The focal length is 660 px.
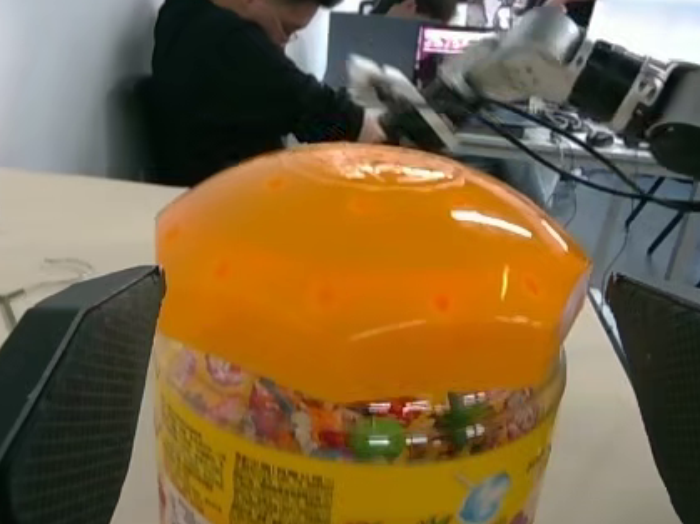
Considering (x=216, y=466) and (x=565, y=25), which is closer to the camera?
(x=216, y=466)

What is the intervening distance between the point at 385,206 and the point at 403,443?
0.058 metres

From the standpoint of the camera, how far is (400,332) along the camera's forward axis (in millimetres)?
146

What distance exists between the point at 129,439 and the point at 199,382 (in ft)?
0.265

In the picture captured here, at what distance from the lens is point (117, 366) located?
8.2 cm

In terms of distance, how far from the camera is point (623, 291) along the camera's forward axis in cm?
10.2

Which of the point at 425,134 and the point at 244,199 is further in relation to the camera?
the point at 425,134

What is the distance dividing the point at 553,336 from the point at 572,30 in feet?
1.295

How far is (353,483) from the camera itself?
0.526ft

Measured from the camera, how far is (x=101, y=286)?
86mm

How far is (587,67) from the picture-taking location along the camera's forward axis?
1.596ft

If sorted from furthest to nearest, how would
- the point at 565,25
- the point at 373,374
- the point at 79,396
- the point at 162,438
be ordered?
the point at 565,25 > the point at 162,438 > the point at 373,374 > the point at 79,396

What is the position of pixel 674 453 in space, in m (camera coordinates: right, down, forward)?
(0.041, 0.024, 0.084)

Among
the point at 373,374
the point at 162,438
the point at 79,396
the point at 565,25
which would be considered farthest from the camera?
the point at 565,25

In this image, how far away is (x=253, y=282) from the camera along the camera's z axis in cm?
15.3

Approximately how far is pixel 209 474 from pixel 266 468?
0.069 feet

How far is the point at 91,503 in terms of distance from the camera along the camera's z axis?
0.073 metres

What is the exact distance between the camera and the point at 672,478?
0.084 meters

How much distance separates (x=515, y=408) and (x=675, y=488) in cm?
8.2

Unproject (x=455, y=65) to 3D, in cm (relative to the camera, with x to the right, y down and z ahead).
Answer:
(8.8, -16.5, 55.1)

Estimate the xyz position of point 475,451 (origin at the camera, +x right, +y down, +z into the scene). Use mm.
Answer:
(31, 47, 163)

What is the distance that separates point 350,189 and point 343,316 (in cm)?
4.1

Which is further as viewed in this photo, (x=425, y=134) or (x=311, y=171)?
(x=425, y=134)
